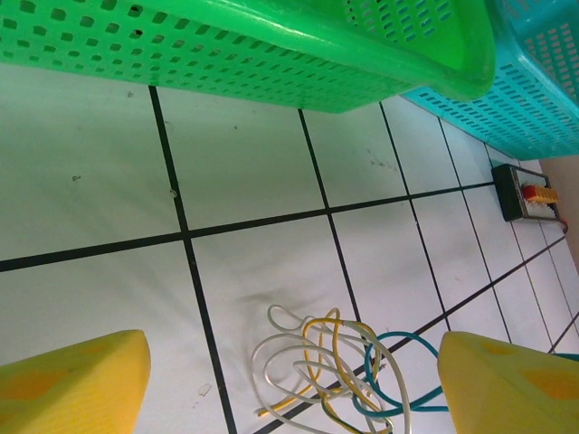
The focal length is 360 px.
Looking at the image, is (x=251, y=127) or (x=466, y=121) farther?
(x=466, y=121)

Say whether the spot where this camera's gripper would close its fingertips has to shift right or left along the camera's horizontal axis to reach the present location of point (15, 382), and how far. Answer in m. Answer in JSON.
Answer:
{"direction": "left", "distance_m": 0.054}

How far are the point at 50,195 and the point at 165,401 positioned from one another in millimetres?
96

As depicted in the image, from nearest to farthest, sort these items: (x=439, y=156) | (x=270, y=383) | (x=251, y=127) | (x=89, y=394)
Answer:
(x=89, y=394) < (x=270, y=383) < (x=251, y=127) < (x=439, y=156)

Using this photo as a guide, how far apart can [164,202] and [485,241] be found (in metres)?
0.33

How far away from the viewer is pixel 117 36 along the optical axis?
119 mm

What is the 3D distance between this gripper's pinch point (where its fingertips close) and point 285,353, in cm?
10.2

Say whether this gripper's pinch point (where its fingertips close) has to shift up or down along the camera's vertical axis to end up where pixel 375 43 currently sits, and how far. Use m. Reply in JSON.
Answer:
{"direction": "up", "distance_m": 0.097}

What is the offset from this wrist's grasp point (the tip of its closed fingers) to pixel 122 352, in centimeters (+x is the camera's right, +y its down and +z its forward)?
(-3.9, -0.4, -1.3)

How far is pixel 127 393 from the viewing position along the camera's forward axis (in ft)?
0.27

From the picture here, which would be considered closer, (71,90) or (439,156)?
(71,90)

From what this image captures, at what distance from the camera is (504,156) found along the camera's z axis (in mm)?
462

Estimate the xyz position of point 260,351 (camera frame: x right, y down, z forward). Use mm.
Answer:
(-14, 67, 180)

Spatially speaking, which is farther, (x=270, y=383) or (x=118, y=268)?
(x=270, y=383)

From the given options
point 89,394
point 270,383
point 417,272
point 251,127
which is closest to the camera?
point 89,394

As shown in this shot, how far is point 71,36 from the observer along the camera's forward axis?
0.12m

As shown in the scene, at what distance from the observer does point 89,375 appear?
0.224 feet

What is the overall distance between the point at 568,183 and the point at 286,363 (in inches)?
24.40

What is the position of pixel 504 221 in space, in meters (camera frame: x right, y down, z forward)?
(0.252, 0.002, 0.413)

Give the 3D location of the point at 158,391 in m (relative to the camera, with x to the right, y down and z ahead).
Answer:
(-0.053, 0.071, 0.147)

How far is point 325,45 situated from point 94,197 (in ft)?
0.36

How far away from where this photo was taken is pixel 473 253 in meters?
0.35

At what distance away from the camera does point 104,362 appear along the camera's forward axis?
74 mm

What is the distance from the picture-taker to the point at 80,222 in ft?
0.47

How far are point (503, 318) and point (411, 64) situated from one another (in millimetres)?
309

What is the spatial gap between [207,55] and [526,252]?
0.45 meters

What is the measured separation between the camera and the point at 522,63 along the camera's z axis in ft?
0.78
